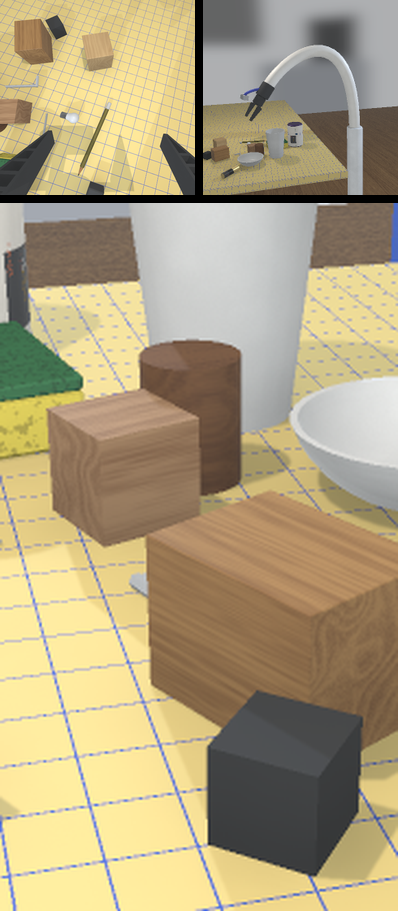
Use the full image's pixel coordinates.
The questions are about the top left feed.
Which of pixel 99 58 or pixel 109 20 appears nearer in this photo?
pixel 99 58

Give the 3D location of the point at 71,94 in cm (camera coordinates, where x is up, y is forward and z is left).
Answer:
(0.5, 23.6, 5.3)

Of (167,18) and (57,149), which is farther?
(167,18)

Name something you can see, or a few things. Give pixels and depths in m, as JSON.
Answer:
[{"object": "bulb", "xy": [70, 117], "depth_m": 0.207}, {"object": "block", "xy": [10, 111], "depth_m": 0.192}, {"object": "pencil", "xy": [94, 137], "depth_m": 0.209}, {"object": "hex key", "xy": [25, 85], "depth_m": 0.238}, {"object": "cube", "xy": [98, 51], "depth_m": 0.200}]

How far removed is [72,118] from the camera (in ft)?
0.676

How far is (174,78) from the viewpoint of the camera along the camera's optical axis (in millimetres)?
235

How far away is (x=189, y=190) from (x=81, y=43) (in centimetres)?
28.2

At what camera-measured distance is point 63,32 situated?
25.6cm

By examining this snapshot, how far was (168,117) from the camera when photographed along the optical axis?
21.8cm

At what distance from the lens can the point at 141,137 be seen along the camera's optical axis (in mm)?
213

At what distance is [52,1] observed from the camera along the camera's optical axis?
288 millimetres

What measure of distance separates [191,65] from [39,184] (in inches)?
15.41

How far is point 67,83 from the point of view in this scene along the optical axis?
24.1cm

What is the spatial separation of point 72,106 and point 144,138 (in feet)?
0.513

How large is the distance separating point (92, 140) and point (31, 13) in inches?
12.76

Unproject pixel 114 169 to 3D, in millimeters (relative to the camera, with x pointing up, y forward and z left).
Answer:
(-133, 203, -31)

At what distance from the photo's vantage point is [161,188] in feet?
0.633
